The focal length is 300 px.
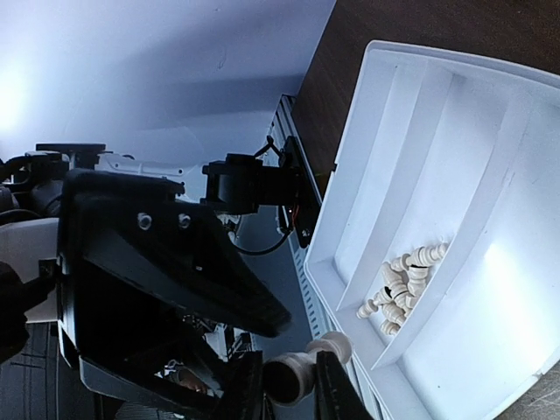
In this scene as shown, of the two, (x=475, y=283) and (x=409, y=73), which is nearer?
(x=475, y=283)

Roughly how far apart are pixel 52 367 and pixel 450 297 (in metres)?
4.94

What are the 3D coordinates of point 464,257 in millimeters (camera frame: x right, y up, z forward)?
(132, -37, 189)

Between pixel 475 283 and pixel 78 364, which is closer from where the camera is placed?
pixel 78 364

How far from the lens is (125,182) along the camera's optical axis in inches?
4.62

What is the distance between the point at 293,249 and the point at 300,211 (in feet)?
0.24

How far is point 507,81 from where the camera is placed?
137 millimetres

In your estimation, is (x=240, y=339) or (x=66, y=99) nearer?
(x=66, y=99)

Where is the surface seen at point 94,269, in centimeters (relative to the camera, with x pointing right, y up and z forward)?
(-7.5, -2.4, 10.0)

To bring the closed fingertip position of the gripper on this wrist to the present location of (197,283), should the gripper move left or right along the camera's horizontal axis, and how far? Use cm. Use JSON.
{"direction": "left", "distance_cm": 2.9}

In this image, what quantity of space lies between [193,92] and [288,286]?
0.41 m

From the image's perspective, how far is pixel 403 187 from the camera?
244mm

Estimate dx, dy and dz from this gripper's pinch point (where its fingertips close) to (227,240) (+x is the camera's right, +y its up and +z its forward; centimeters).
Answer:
(-2.5, 4.1, 3.1)

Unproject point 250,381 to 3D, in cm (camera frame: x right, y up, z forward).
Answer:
(-0.9, -4.8, 7.3)

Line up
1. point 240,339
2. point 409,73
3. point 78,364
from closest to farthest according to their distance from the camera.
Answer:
point 78,364 → point 409,73 → point 240,339

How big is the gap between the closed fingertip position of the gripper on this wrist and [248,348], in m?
0.75

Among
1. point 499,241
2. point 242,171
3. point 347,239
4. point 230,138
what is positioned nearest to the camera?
point 499,241

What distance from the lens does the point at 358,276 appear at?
0.929ft

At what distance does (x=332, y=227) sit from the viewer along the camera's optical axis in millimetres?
347

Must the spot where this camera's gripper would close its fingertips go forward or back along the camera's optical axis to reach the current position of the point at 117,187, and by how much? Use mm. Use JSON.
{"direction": "forward", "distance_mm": 21}

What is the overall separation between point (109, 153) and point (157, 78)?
18.0 cm

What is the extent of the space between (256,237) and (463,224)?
1.821 feet

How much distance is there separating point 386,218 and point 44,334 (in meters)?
4.85

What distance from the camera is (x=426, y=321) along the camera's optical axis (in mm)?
222

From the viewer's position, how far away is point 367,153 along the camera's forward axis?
0.31 m

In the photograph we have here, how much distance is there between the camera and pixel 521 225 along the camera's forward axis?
5.92 inches

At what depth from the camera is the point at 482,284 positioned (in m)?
0.17
